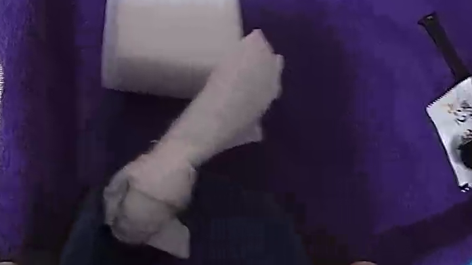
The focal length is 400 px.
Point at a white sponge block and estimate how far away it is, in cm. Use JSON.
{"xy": [168, 4], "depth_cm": 14.7}
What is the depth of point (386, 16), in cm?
24.7
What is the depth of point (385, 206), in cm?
18.4
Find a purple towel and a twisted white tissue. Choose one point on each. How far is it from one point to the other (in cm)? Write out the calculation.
Purple towel: at (348, 56), depth ≈ 21.7 cm
Twisted white tissue: at (191, 155), depth ≈ 12.7 cm
Offset in the image plane ≈ 10.0 cm
Depth offset = 21.7 - 12.7 = 9.0 cm
Distance = √(offset in the image plane² + depth offset²) = √(10.0² + 9.0²) = 13.5 cm
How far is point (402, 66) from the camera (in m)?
0.233
